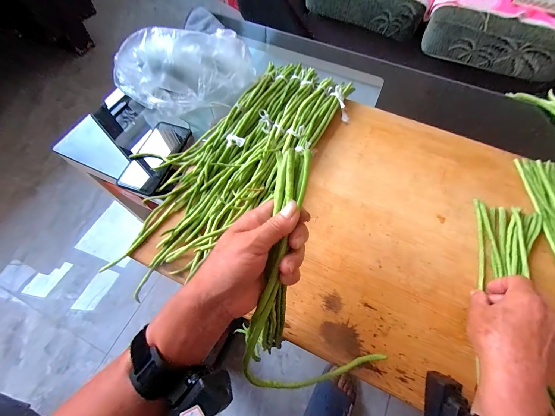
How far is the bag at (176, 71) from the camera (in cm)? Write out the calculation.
Edges: (113, 70), (256, 75)
Actual size ≈ 30.2 cm
Size in the image = sqrt((256 - 113)^2 + (75 - 70)^2) = 143 px
Focal length ≈ 250 px
Distance = focal length * actual size / size in the image = 250 * 30.2 / 143 = 52.8 cm
